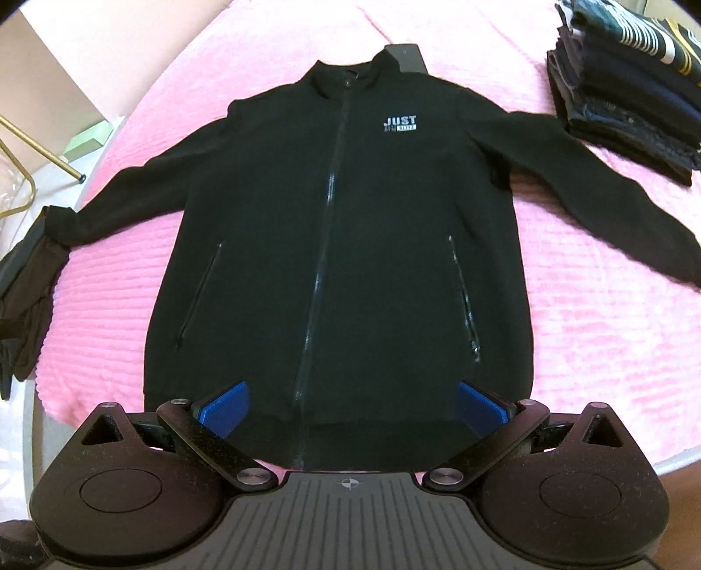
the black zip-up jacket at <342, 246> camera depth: 16in
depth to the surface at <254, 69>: 24in
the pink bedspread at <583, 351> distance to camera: 12in
